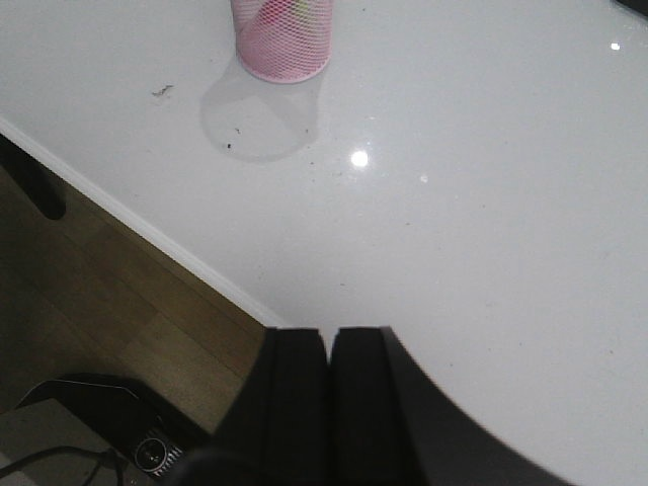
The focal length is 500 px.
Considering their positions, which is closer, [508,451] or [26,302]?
[508,451]

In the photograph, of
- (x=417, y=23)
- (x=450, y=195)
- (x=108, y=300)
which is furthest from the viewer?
(x=108, y=300)

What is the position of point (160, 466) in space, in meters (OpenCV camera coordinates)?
(-0.285, 0.418, 0.896)

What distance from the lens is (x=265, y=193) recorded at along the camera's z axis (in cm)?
37.0

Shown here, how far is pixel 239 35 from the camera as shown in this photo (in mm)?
395

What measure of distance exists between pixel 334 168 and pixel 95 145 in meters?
0.182

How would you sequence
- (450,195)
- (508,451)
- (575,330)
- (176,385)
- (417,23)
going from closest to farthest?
(508,451) → (575,330) → (450,195) → (417,23) → (176,385)

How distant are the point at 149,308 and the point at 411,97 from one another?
921mm

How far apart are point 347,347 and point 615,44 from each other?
0.474m

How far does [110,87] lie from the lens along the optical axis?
0.404 meters

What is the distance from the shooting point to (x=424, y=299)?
341 millimetres

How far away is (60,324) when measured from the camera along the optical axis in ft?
3.712

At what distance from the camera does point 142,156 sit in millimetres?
378

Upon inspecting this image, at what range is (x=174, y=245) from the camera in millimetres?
349

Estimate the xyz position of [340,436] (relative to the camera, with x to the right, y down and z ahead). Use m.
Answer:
(0.003, 0.034, 0.082)

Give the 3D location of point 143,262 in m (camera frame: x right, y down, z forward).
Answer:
(-0.425, 0.075, 1.199)

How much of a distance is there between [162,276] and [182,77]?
85.1 centimetres

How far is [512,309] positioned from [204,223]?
0.223 meters

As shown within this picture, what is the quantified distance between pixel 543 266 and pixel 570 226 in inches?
1.66

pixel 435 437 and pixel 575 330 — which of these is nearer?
pixel 435 437

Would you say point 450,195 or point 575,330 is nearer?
point 575,330

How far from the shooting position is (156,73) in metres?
0.412

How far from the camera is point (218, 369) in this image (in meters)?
1.104
